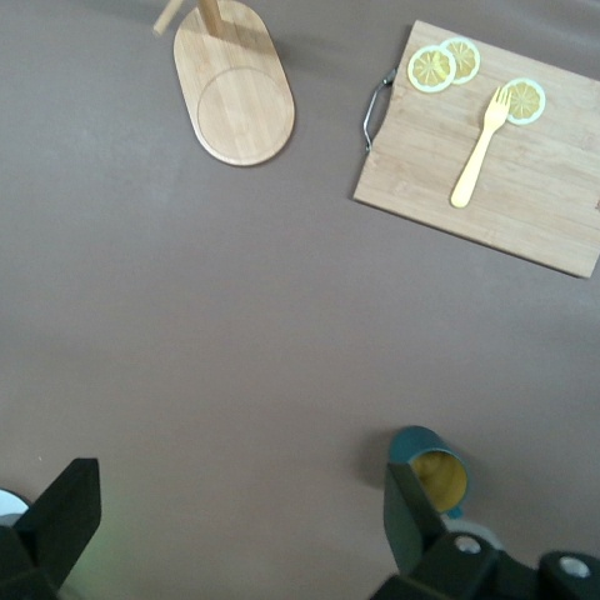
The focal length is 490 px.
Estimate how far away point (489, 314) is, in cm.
65.8
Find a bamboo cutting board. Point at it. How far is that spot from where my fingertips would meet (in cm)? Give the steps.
Where the fingertips would meet: pixel (243, 488), depth ≈ 16.4 cm
Bamboo cutting board: pixel (550, 188), depth ≈ 62.6 cm
Ahead = object depth - fingertip depth = 62.6 - 16.4 = 46.2 cm
Right of the fingertips ≈ 37.1 cm
Down from the fingertips ≈ -21.5 cm
Total distance = √(ahead² + right² + down²) = √(46.2² + 37.1² + (-21.5)²) = 63.0 cm
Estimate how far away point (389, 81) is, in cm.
63.5
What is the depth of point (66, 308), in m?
0.682
